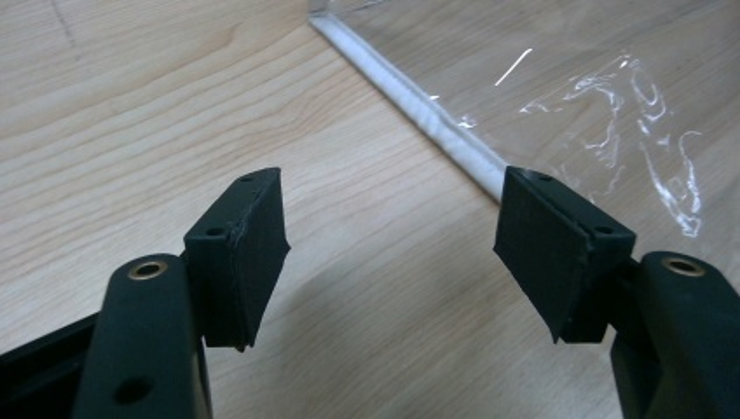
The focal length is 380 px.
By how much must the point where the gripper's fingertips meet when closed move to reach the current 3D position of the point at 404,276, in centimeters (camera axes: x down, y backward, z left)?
(2.5, -0.8, -0.6)

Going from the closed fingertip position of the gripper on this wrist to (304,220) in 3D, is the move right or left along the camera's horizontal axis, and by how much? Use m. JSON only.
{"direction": "left", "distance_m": 0.027}

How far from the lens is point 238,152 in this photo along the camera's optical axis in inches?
5.60

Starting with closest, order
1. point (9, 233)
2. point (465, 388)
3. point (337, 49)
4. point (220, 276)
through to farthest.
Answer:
point (220, 276) < point (465, 388) < point (9, 233) < point (337, 49)

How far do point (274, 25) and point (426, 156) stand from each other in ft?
0.352

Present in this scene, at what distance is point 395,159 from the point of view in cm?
14.0

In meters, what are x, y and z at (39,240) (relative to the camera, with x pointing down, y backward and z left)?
(0.010, -0.124, 0.109)

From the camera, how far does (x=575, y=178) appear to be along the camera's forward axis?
0.134 m

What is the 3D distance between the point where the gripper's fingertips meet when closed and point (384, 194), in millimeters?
24

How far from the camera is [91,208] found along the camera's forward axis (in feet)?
0.425

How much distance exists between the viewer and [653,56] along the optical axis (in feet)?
0.555

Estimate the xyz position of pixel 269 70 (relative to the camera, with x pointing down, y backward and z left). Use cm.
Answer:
(-6.1, -16.7, 4.4)

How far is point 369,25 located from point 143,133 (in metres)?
0.113

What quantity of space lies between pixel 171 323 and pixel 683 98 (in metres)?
0.197

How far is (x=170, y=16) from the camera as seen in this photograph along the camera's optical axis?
0.190 meters

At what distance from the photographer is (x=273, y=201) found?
97 mm

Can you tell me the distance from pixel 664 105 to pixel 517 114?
61mm

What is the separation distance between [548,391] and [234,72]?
166 mm

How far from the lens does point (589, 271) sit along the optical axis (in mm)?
73

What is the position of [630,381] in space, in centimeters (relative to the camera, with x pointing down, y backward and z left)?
(3.0, -6.7, -4.6)

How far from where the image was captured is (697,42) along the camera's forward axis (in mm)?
174

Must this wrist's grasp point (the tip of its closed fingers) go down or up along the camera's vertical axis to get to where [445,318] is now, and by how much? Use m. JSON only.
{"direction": "down", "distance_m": 0.036}

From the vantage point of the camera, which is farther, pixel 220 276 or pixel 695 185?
pixel 695 185

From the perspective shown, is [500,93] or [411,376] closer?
[411,376]

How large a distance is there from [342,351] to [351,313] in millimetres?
11

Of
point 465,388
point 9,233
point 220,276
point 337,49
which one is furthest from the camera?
point 337,49

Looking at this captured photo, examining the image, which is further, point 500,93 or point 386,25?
point 386,25
